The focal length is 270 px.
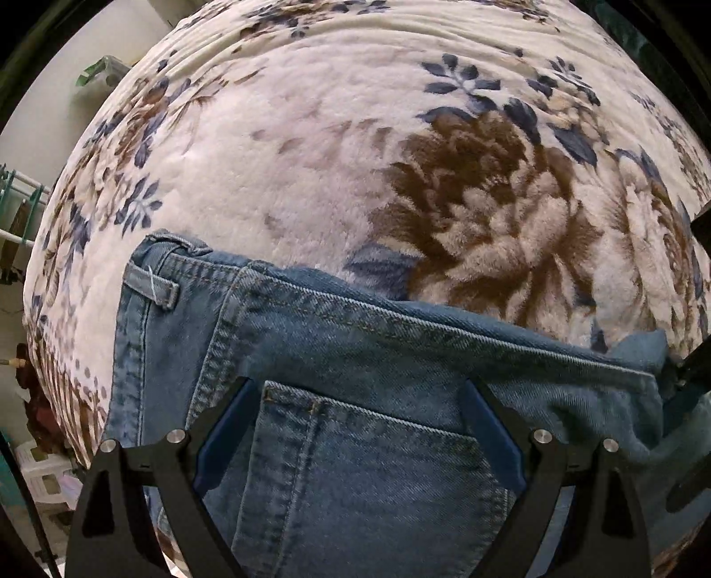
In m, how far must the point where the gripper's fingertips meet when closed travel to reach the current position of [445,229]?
0.085

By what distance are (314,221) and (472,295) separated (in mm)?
90

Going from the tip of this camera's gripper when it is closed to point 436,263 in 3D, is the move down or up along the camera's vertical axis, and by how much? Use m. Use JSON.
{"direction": "up", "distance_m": 0.053}

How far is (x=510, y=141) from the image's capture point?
0.134 meters

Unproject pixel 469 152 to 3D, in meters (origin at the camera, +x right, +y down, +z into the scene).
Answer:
(0.069, -0.088, 0.136)

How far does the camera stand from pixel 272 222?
0.145 m

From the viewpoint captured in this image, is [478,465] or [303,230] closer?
[478,465]

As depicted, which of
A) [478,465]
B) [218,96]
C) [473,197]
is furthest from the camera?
[218,96]

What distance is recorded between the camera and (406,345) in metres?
0.110

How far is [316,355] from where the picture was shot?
114 mm

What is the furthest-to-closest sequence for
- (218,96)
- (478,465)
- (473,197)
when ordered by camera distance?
(218,96), (473,197), (478,465)

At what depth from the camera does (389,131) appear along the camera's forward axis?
0.474 feet

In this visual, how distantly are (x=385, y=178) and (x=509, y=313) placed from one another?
3.86 inches

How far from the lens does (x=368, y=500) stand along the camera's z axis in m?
0.102

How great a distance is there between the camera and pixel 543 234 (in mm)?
123

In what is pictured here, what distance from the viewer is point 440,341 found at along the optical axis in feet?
0.351

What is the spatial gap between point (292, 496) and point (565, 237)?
8.04 inches

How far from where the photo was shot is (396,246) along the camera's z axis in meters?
0.134

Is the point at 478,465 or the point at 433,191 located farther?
the point at 433,191

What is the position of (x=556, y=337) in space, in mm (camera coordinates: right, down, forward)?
(108, 20, 116)

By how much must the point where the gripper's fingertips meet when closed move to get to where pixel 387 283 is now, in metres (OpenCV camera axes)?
(0.016, -0.042, 0.001)

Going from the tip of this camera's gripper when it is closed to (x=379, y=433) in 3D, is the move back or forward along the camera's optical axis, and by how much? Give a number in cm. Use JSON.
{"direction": "back", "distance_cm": 2.3}

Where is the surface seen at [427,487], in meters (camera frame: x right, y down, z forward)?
(0.033, 0.086, 0.100)

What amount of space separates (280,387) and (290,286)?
46 millimetres

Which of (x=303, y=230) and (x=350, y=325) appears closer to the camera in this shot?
(x=350, y=325)

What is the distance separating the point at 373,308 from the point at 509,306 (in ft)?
0.234

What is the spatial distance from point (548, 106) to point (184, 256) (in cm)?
28.5
